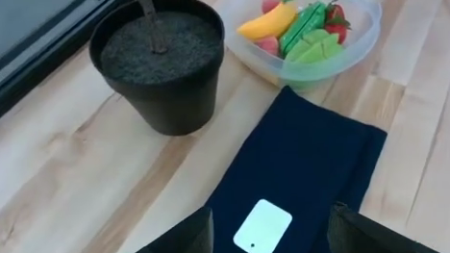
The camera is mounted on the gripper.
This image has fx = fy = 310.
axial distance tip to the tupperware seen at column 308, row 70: 0.247 meters
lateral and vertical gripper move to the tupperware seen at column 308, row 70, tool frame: 0.062 meters to the right, then 0.037 meters up
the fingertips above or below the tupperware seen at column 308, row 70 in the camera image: below
